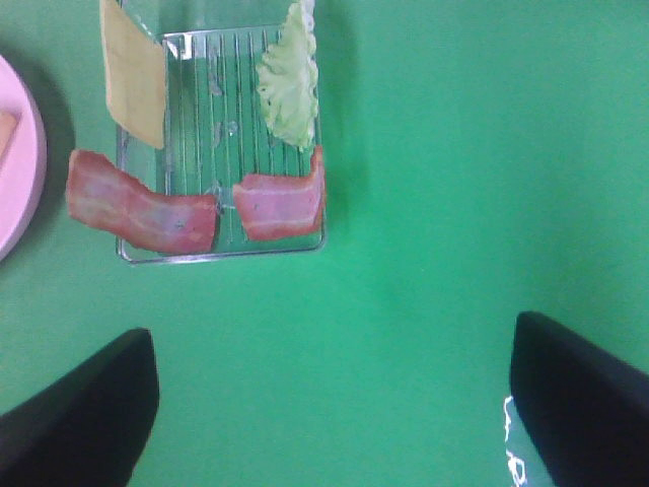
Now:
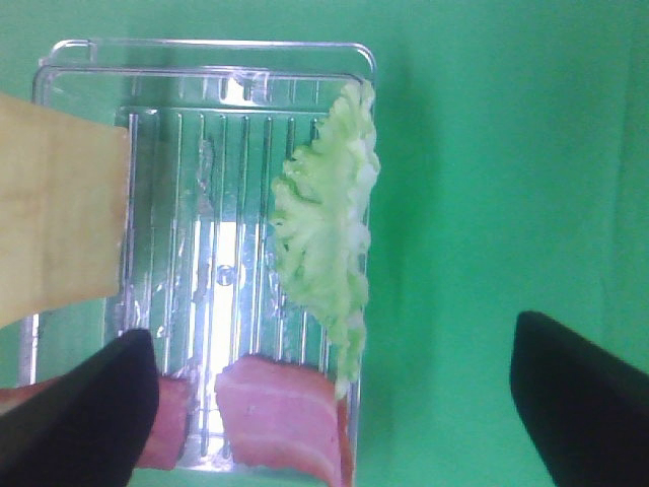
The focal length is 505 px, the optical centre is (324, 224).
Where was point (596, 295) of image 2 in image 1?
[457, 108]
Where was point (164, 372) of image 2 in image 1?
[198, 193]
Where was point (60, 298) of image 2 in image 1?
[134, 131]
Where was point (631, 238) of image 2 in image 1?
[471, 73]
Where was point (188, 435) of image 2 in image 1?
[218, 230]
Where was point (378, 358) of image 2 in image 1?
[334, 165]
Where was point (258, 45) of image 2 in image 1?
out of view
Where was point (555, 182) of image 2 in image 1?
[424, 47]
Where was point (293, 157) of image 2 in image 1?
[267, 50]
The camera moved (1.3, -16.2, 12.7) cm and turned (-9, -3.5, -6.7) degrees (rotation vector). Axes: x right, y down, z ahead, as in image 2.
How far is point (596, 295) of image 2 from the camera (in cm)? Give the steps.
Match in image 1: (457, 108)
Lens distortion: small
With the camera's turn undone = (457, 108) rotated by (9, 3.5, 6.7) degrees = (516, 37)
Disparity in y = 37 - 295 = -258 px
Pixels from centre = 37 - 224 = -187 px
Depth = (focal length · move down - pixels from centre · move ahead) / disparity = (505 · (-16.2) - (-187) · 12.7) / (-258) = (-8181 - (-2374.9)) / (-258) = -5806.1 / (-258) = 22.5 cm
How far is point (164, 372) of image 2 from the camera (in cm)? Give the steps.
Match in image 1: (198, 193)
Lens distortion: small
With the camera's turn undone = (198, 193) rotated by (9, 3.5, 6.7) degrees = (237, 100)
Disparity in y = 100 - 372 = -272 px
Pixels from centre = 100 - 224 = -124 px
Depth = (focal length · move down - pixels from centre · move ahead) / disparity = (505 · (-16.2) - (-124) · 12.7) / (-272) = (-8181 - (-1574.8)) / (-272) = -6606.2 / (-272) = 24.3 cm
